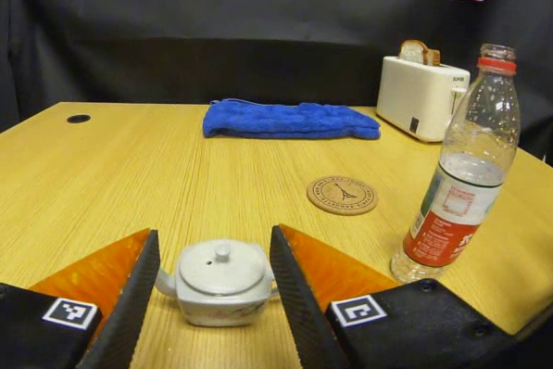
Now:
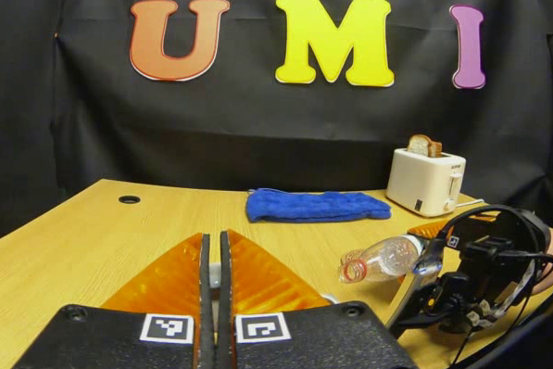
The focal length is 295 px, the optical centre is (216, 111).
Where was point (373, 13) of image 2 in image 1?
out of view
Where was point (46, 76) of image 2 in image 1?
[3, 8]
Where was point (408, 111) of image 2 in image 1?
[397, 14]
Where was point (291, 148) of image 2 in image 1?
[259, 54]
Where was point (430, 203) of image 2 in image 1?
[428, 123]
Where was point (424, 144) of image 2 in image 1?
[419, 50]
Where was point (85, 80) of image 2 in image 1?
[40, 4]
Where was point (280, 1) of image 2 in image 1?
out of view
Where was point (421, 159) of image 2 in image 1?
[415, 67]
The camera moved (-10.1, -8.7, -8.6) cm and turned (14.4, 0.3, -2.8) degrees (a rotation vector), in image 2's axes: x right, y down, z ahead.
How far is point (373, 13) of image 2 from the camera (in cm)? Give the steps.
In image 1: out of view, so can't triangulate
Estimated depth ~ 74.2 cm
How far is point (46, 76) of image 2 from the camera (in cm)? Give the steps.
In image 1: (3, 8)
Lens distortion: too large to triangulate
Estimated depth ~ 86.3 cm
